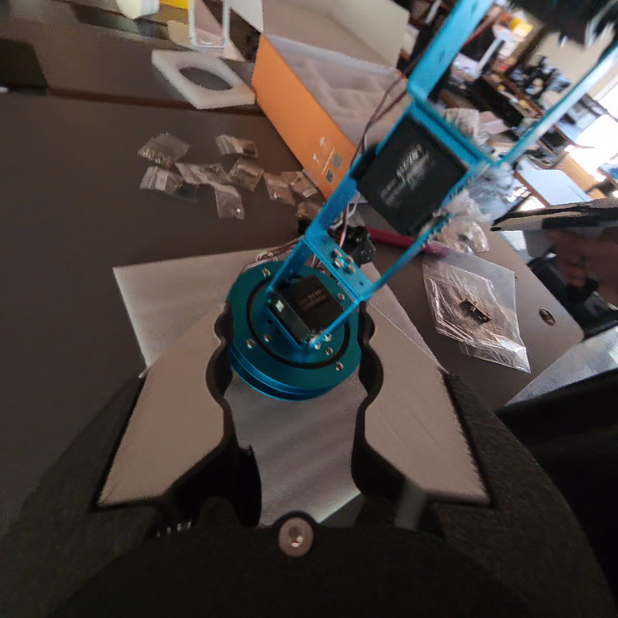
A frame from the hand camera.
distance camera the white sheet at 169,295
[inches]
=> 11.9 inches
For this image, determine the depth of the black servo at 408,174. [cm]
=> 16.2 centimetres
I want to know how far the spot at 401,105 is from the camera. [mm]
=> 655 millimetres
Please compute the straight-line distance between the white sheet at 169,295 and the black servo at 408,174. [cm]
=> 23.8 centimetres
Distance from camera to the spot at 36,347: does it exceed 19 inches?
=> no
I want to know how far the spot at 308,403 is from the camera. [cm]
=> 29.5 centimetres
